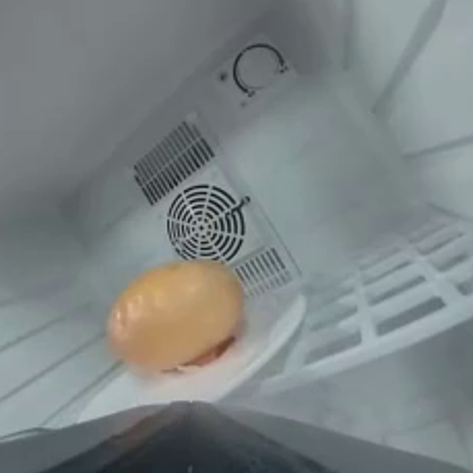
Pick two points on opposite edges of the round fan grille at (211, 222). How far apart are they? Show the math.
Real span ≈ 7.8 cm
Endpoints: (167, 220), (244, 224)
Span in pixels = sqrt((244 - 167)^2 + (224 - 220)^2) = 77 px
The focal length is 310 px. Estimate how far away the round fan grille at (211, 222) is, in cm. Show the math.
Depth = focal length * real span / span in pixels = 310 * 7.8 / 77 = 31.4 cm
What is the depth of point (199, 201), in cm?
30.1
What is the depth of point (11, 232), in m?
0.322
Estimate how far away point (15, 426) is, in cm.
23.2
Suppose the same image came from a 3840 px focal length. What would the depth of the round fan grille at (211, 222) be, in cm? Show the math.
Depth = focal length * real span / span in pixels = 3840 * 7.8 / 77 = 389.0 cm
